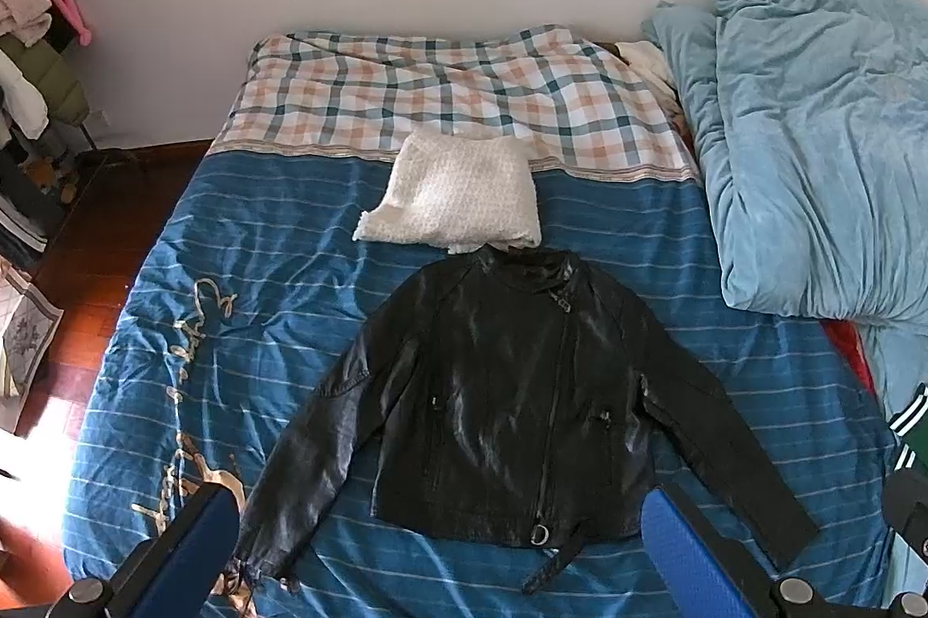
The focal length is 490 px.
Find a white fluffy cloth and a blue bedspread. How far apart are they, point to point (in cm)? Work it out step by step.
White fluffy cloth: pixel (457, 193), depth ≈ 83.6 cm
Blue bedspread: pixel (265, 225), depth ≈ 88.4 cm
Gap across the image ≈ 36.8 cm
Depth gap = 88.4 − 83.6 = 4.8 cm
Straight-line distance = √(gap across the image² + depth gap²) = √(36.8² + 4.8²) = 37.1 cm
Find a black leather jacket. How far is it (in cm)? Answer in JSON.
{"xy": [520, 381], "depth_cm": 73.5}
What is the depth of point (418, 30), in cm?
119.2
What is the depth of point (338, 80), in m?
1.100
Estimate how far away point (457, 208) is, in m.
0.827
